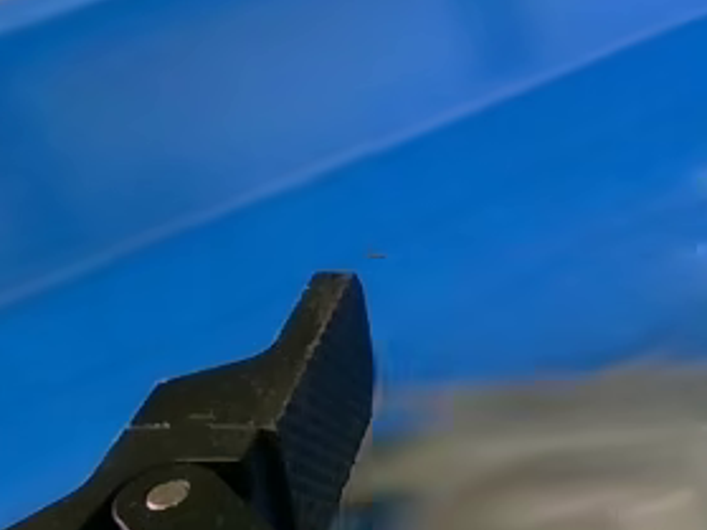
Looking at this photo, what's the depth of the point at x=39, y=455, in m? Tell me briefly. The distance between the lens and the point at x=39, y=455 is 0.296 m.
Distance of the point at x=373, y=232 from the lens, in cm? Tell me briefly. The camera is separated from the point at x=373, y=232 by 31.0 cm.
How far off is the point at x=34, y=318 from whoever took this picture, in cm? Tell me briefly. The point at x=34, y=318 lies at roughly 32.7 cm from the camera.
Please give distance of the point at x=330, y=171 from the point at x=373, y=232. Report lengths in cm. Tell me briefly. The point at x=330, y=171 and the point at x=373, y=232 are 2.9 cm apart.
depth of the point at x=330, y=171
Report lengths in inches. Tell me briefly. Along the camera's viewing axis, the point at x=330, y=171 is 13.0 in out.
